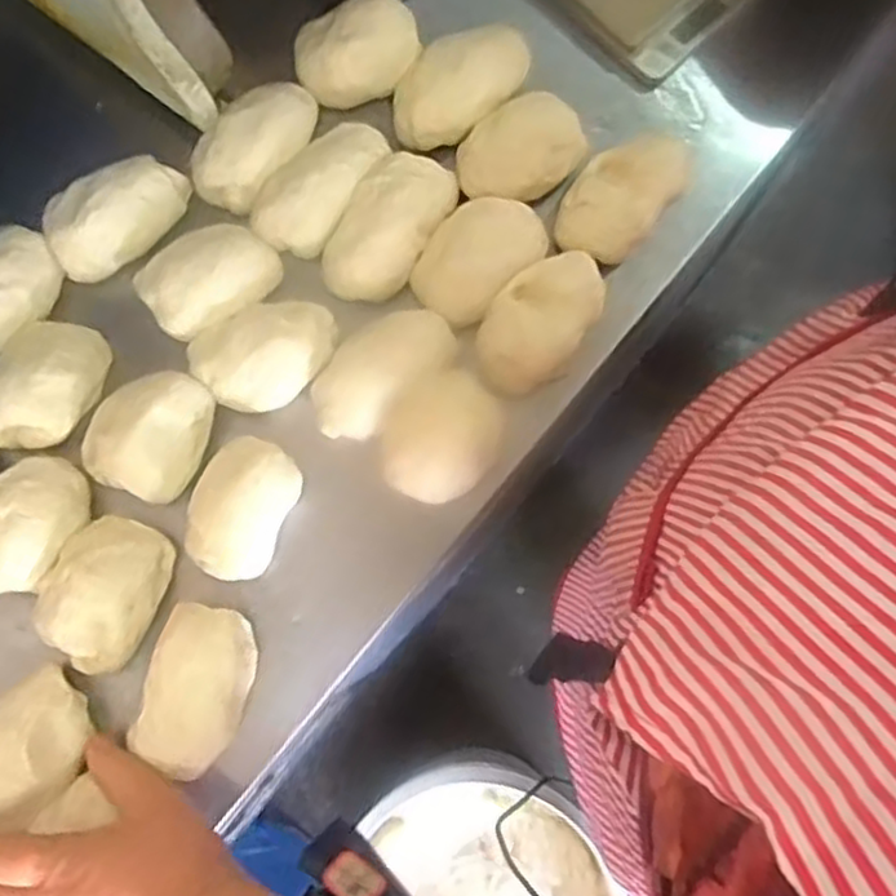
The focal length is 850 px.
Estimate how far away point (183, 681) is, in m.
0.44
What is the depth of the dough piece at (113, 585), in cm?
47.5
